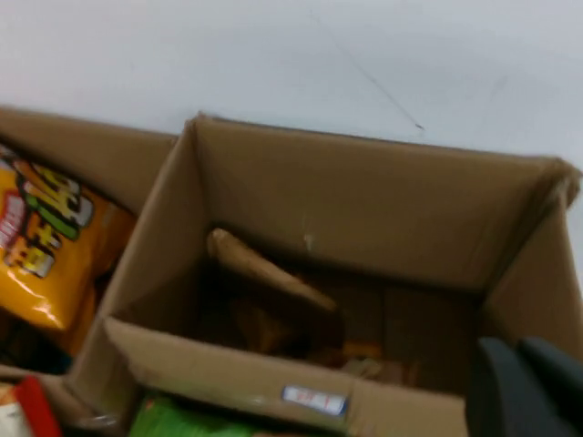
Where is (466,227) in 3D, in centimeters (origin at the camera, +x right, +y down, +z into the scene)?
(14.6, -0.3, 45.8)

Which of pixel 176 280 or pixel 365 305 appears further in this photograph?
pixel 365 305

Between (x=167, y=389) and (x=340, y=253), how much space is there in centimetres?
21.1

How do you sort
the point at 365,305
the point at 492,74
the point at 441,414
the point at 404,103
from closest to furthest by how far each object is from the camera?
the point at 441,414 → the point at 492,74 → the point at 404,103 → the point at 365,305

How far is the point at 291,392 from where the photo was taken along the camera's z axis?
33.0cm

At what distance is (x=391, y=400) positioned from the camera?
0.995 feet

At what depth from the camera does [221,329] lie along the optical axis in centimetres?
52.4

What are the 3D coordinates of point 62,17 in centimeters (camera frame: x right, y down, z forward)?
(-16.3, -15.2, 39.8)

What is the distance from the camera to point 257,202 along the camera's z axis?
493mm

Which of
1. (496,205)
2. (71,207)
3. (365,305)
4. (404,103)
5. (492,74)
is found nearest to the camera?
(492,74)

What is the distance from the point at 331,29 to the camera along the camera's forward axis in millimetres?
364

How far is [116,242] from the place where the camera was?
1.685ft

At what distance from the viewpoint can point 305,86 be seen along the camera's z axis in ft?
1.33

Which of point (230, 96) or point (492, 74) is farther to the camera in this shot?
point (230, 96)

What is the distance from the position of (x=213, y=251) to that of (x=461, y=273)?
22.9cm

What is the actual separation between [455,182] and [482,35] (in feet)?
0.37

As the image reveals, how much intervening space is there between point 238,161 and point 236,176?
18mm

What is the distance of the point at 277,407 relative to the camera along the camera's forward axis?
357mm

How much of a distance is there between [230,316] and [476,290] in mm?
233

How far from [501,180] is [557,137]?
47mm

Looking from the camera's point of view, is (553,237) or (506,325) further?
(506,325)

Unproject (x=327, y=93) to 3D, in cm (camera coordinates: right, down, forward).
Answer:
(2.8, -10.1, 40.8)

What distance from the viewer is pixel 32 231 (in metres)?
0.44
